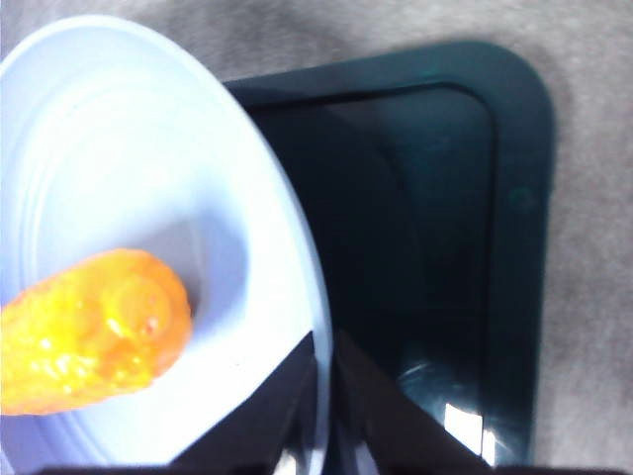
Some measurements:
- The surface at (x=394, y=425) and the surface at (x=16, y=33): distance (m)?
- 0.294 m
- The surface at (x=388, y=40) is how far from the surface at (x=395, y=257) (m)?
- 0.065 m
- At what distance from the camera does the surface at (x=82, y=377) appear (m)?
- 0.114 m
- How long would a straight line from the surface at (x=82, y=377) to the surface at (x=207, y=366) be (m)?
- 0.048 m
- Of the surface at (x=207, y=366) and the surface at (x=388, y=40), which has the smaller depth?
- the surface at (x=388, y=40)
